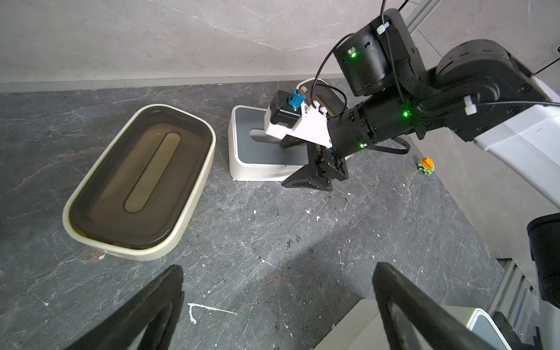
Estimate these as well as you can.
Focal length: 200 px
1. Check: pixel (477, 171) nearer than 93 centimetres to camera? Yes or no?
yes
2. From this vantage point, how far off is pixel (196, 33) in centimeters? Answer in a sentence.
It's about 37.2 centimetres away.
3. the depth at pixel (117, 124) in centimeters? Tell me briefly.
Approximately 33.3 centimetres.
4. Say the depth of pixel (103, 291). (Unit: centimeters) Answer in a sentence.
I'd estimate 24.9 centimetres.
